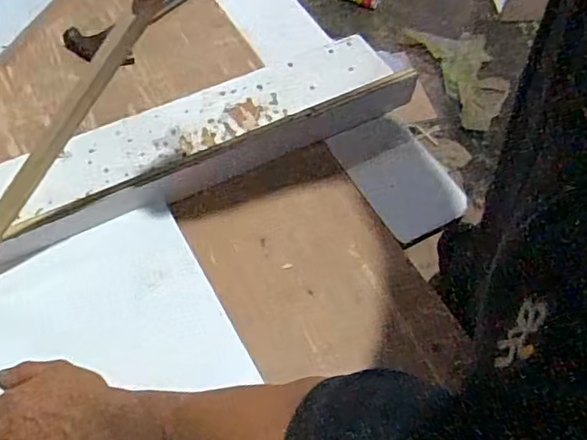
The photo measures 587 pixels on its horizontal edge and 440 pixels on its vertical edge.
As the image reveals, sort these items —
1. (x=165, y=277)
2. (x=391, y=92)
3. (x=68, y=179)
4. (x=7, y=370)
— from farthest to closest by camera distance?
(x=391, y=92) → (x=68, y=179) → (x=165, y=277) → (x=7, y=370)

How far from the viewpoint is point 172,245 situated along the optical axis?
0.659 metres

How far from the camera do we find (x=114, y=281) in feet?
2.090

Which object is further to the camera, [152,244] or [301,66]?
[301,66]

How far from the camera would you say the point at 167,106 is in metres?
0.777

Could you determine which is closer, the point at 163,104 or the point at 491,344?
the point at 491,344

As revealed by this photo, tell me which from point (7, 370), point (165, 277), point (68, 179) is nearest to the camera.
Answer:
point (7, 370)

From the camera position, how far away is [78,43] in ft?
2.719

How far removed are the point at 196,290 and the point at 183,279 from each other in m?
0.020

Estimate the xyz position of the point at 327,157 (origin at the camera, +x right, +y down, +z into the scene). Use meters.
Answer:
(0.044, -0.082, 0.762)

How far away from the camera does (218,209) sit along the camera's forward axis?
72.3 cm

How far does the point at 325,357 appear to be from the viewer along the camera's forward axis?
2.047 ft

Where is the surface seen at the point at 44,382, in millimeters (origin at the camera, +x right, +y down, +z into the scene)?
(-227, 149, 533)

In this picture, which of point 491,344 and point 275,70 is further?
point 275,70

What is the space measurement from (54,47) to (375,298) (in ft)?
1.939

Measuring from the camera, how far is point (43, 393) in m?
0.528

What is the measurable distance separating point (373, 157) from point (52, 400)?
472 millimetres

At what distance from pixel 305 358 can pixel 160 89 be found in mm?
434

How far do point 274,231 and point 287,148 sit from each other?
0.120 m

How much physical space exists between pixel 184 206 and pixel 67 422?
0.933 feet

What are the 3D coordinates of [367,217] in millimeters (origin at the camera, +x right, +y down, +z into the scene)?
(90, -3, 713)

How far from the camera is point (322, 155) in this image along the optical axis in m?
0.761

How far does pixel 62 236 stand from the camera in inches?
25.81
